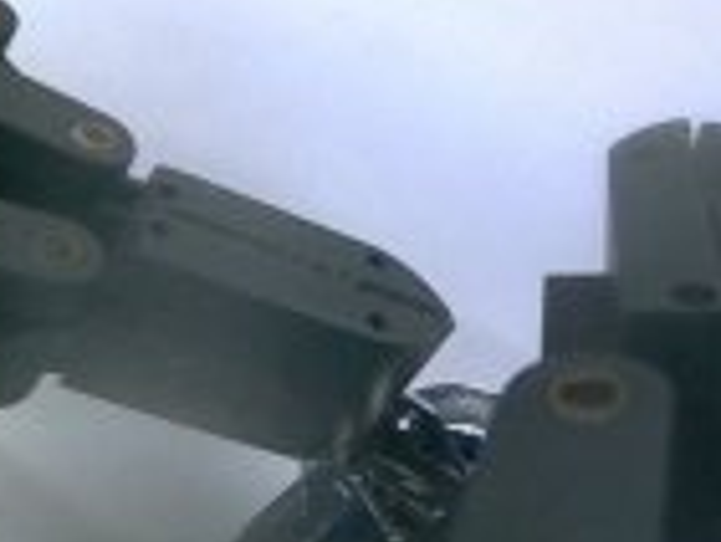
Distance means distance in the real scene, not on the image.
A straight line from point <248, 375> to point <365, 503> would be 2.6 centimeters long.
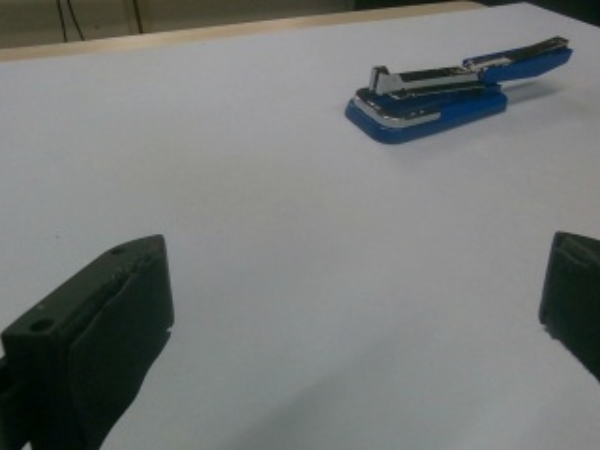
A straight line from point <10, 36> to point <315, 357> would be 142.0 centimeters long.
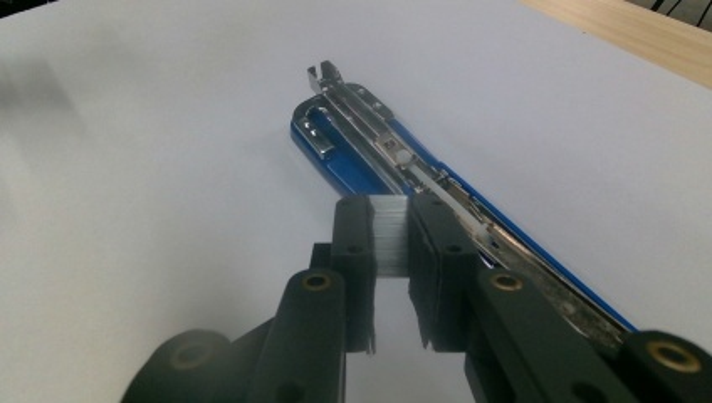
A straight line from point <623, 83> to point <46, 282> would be 36.9 centimeters long.
